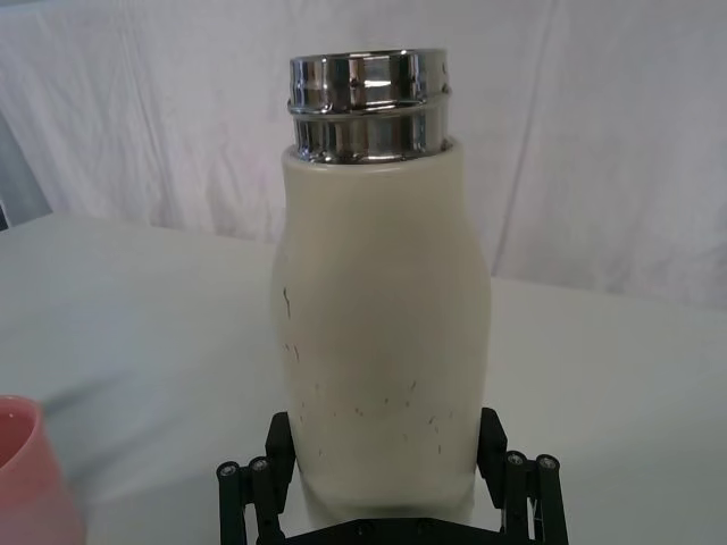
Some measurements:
Could you check if the thermos located at [379, 317] is closer to the camera than 7 inches? (yes/no) -> yes
From the camera, how far is the spot at [381, 282]? (Unit: inches) Leave out the unit. -> 4.4
Depth comparison between the spot at [675, 218] and the spot at [366, 300]: which is farther? -> spot at [675, 218]
What depth would a depth sensor at the camera report for the spot at [1, 362]? (Unit: inches) Leave out the unit. -> 15.2
Depth estimate for the spot at [334, 355], please. (Unit: inches) Leave out the unit. -> 4.9
What depth would a depth sensor at the camera report for the spot at [93, 488]? (Unit: inches) Leave out the unit. -> 10.5
